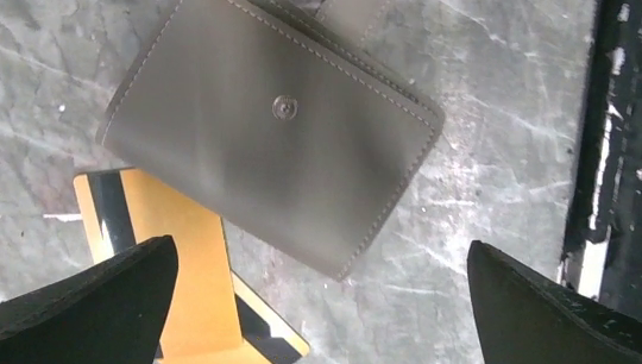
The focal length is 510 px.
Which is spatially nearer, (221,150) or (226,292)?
(221,150)

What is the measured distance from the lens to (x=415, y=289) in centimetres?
22.5

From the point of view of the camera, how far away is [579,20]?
7.76 inches

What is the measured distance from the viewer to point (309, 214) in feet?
0.67

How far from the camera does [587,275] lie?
0.747ft

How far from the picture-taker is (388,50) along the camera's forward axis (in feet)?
0.65

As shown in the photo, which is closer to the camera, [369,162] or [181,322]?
[369,162]

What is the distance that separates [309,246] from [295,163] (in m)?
0.04

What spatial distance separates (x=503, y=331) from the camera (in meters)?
0.11

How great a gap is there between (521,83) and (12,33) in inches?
7.58

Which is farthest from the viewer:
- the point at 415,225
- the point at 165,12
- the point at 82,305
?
the point at 415,225

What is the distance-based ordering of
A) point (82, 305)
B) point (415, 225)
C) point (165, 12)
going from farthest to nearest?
point (415, 225)
point (165, 12)
point (82, 305)

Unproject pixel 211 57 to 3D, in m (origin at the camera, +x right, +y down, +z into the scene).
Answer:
(-0.040, -0.046, 0.192)

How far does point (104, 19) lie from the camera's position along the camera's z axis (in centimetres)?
18.9

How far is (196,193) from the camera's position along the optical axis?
20.2 centimetres

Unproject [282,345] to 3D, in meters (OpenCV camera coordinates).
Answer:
(-0.017, 0.073, 0.228)

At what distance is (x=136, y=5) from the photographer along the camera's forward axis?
7.41 inches

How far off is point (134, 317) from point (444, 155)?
135 millimetres

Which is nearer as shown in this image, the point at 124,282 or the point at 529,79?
the point at 124,282

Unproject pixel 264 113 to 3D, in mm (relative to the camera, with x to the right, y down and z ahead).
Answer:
(-21, -26, 194)

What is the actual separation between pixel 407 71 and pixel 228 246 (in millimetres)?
101

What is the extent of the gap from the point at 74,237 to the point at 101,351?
0.393 ft

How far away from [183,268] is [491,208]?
0.13 meters
